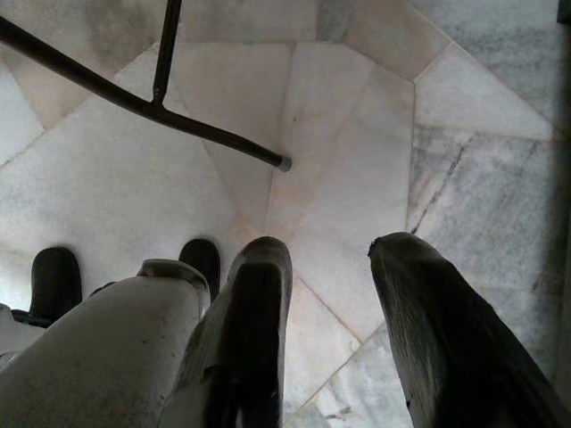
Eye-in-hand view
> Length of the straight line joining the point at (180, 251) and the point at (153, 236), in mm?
53 millimetres
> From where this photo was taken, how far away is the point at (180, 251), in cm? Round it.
62 centimetres
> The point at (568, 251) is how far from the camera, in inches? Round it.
27 inches
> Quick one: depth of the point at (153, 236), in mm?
619 millimetres
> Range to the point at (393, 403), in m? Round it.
0.66 metres
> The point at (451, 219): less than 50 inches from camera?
Yes
